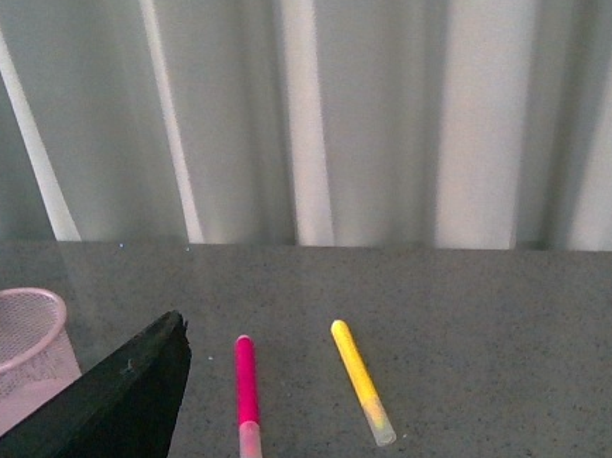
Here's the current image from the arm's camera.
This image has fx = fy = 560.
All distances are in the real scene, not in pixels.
As the crow flies, the spot at 207,450 to the spot at 384,333 is seven inches.
The depth of the spot at 528,104 minus the depth of the spot at 207,450 comes out to four inches.
Between the spot at 198,9 and the spot at 378,389, the distance is fifteen inches.
The range from the camera to the spot at 86,205 is twenty-seven inches.
Looking through the camera, the spot at 384,333 is about twenty-one inches away.
A string stretched from the spot at 528,104 to the spot at 86,205 would measure twenty inches.
